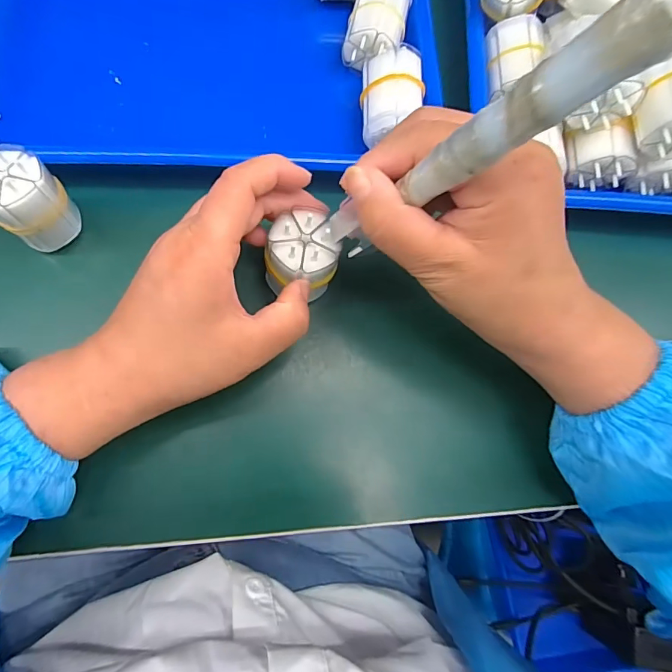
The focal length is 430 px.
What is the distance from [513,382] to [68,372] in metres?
0.241

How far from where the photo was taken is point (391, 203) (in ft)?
0.584

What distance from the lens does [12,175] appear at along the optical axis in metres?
0.201

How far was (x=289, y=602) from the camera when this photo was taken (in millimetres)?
282

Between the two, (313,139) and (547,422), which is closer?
(547,422)

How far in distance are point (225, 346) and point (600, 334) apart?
169 mm

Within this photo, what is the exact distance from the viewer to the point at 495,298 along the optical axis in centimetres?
18.7

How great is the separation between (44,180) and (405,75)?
0.736 ft

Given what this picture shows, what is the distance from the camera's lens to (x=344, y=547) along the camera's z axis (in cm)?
39.4

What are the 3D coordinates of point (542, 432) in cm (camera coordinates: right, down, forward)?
(11.6, 5.4, 26.9)

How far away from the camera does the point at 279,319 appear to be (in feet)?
0.664

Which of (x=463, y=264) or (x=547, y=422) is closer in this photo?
(x=463, y=264)

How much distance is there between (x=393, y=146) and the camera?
0.180 meters

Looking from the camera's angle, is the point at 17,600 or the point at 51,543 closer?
the point at 51,543

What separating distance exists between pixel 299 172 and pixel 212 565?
0.848ft

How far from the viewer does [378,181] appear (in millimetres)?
179

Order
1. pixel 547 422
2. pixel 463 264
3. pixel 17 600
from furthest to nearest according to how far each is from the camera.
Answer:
pixel 17 600, pixel 547 422, pixel 463 264

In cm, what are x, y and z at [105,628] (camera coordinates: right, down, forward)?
(-16.0, 20.0, 28.8)

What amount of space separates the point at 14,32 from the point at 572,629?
81.6cm

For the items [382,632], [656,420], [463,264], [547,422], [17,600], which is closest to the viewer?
[463,264]

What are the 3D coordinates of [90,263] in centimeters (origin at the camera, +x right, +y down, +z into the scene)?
(-17.9, -5.3, 28.4)

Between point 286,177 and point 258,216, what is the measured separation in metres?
0.025

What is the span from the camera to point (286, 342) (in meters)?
0.205
